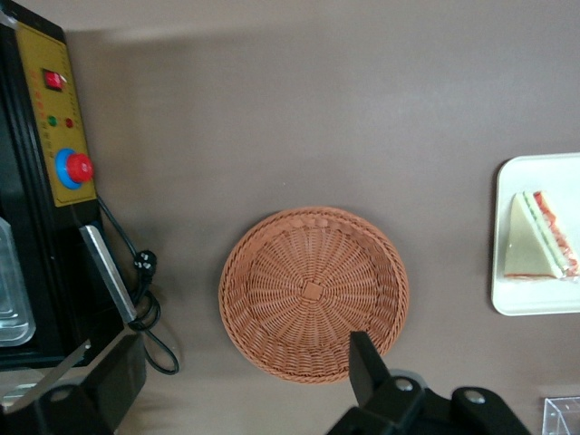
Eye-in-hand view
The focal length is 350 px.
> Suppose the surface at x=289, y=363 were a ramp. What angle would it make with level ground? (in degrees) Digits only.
56
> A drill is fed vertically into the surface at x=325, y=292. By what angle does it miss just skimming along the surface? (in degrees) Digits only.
87
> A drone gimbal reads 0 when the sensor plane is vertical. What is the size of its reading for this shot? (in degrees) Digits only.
79
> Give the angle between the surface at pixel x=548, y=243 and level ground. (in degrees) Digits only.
49
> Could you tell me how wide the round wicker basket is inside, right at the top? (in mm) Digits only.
275
